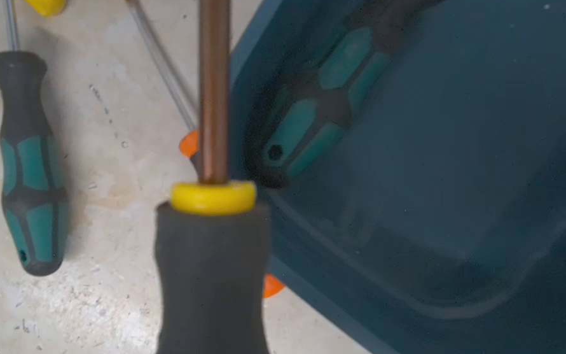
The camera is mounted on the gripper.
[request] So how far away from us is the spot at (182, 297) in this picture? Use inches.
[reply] 2.5 in
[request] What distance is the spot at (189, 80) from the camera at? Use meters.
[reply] 0.208 m
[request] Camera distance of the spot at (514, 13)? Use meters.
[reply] 0.207 m
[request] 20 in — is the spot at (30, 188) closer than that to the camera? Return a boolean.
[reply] True
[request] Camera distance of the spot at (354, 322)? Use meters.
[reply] 0.149 m
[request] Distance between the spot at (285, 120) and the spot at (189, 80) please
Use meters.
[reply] 0.061 m
